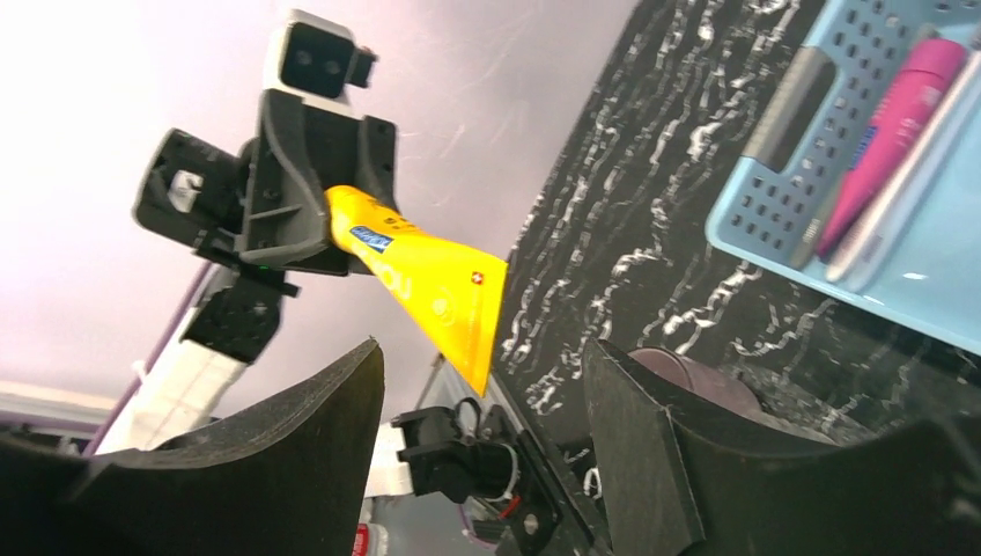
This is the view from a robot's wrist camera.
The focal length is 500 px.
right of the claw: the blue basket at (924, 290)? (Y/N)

Y

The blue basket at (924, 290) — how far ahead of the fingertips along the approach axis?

The blue basket at (924, 290) lies ahead of the gripper tips, along the gripper axis, by 105 mm.

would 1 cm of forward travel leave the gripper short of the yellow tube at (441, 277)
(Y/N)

Y

